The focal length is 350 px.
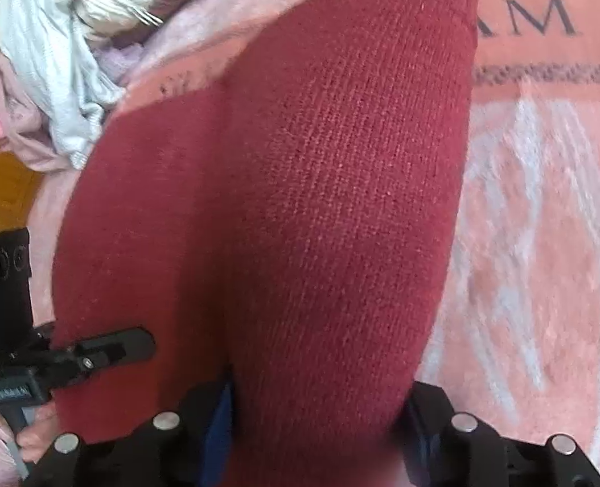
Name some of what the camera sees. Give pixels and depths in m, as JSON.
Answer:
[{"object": "pink blanket", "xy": [599, 268], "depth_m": 0.098}, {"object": "garment", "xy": [292, 217], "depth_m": 0.094}]

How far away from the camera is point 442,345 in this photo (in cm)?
12.8

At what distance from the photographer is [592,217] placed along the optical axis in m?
0.10

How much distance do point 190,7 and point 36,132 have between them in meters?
0.38

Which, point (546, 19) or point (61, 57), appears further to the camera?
point (61, 57)

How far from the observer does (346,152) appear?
0.304 feet

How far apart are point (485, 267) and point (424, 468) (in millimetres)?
90

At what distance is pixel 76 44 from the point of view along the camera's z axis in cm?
38.0

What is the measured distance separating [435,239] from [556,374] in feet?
0.25

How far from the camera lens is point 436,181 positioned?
0.309 feet

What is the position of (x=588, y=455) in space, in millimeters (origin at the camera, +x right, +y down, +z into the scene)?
(108, 77, 78)

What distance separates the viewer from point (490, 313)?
121 millimetres

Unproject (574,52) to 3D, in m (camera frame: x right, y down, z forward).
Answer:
(0.142, -0.107, 0.121)

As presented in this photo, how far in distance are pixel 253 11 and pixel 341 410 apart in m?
0.39

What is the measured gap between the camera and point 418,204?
9.1 centimetres

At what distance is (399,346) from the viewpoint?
8.7 cm

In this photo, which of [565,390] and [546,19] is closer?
[565,390]
